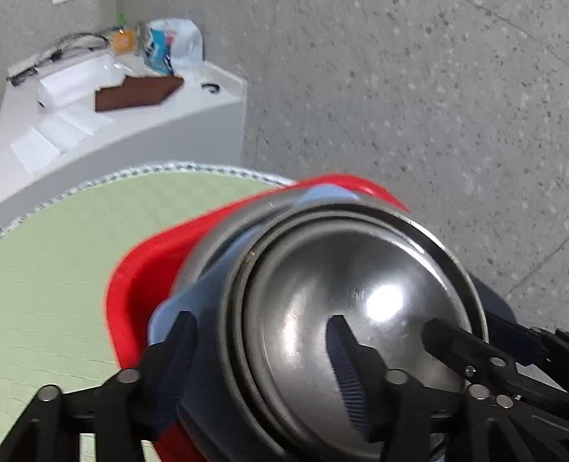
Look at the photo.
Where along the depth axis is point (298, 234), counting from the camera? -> 14.1 cm
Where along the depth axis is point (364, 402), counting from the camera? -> 7.1 cm
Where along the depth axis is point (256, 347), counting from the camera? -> 11.0 cm
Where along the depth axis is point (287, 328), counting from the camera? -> 12.8 cm
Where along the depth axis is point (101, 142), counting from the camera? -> 41.4 cm
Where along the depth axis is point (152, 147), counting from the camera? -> 46.2 cm
